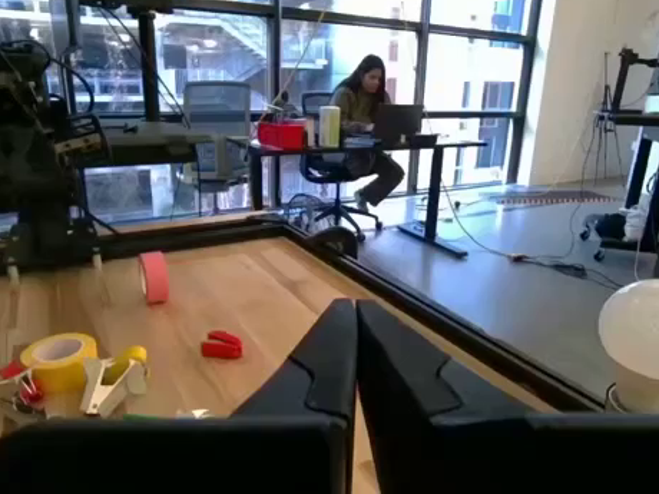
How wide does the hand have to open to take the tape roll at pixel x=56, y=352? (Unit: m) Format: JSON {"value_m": 0.050}
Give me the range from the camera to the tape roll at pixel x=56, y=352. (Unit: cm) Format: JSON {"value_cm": 42.8}
